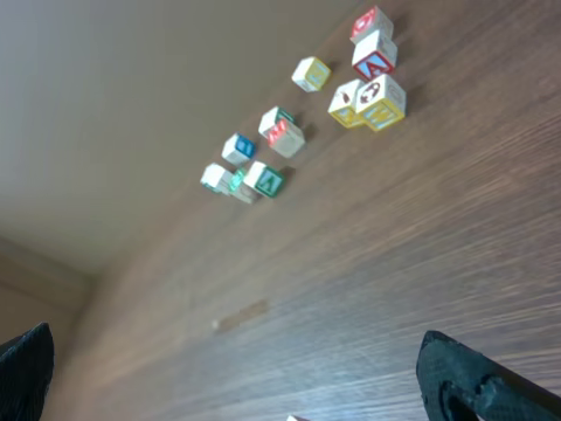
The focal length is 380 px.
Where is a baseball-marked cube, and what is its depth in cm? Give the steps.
Pixel: (311, 75)
Edge pixels: (301, 88), (319, 61)
Size in pixels = sqrt((319 - 301)^2 + (88 - 61)^2) = 32 px
Physical size: about 3.8 cm
Distance from the camera = focal length * physical size / size in pixels = 380 * 3.8 / 32 = 45.1 cm
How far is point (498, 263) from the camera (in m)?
0.200
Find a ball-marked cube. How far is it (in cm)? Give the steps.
Pixel: (341, 110)
Edge pixels: (346, 83), (346, 126)
Size in pixels = 126 - 83 = 43 px
Physical size: about 4.0 cm
Distance from the camera = focal length * physical size / size in pixels = 380 * 4.0 / 43 = 35.3 cm
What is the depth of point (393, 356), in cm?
22.4
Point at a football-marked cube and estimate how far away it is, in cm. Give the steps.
Pixel: (381, 97)
Edge pixels: (360, 116), (402, 90)
Size in pixels = sqrt((402 - 360)^2 + (116 - 90)^2) = 49 px
Physical size: about 4.3 cm
Distance from the camera = focal length * physical size / size in pixels = 380 * 4.3 / 49 = 33.3 cm
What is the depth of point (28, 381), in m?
0.084
